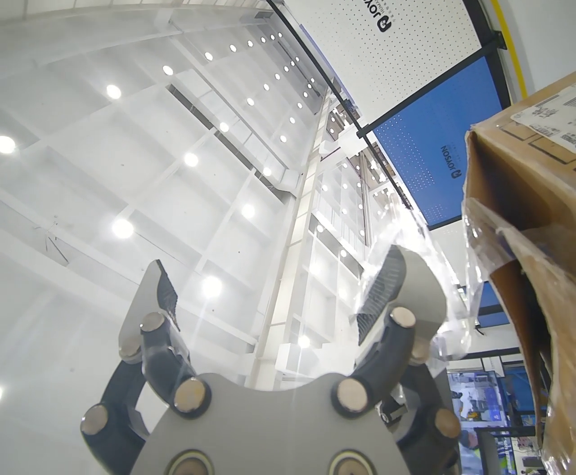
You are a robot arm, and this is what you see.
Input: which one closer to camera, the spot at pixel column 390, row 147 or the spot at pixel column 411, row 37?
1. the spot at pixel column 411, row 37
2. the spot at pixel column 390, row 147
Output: 1. the spot at pixel column 411, row 37
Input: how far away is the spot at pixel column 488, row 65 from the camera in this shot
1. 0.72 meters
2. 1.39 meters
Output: 2. 1.39 meters
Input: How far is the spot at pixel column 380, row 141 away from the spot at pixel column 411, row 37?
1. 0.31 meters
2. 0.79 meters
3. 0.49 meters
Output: 2. 0.79 meters
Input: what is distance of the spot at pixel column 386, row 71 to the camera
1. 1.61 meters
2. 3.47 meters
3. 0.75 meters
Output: 1. 1.61 meters
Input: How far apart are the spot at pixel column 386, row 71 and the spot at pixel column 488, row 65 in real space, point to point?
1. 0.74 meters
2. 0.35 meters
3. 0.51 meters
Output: 1. 0.74 meters
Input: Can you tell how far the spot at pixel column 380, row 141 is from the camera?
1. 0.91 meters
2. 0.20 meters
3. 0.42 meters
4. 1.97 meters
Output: 4. 1.97 meters
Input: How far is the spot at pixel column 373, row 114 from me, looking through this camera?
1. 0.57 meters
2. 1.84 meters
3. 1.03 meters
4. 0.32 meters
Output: 2. 1.84 meters
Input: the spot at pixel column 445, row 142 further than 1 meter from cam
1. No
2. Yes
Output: 2. Yes
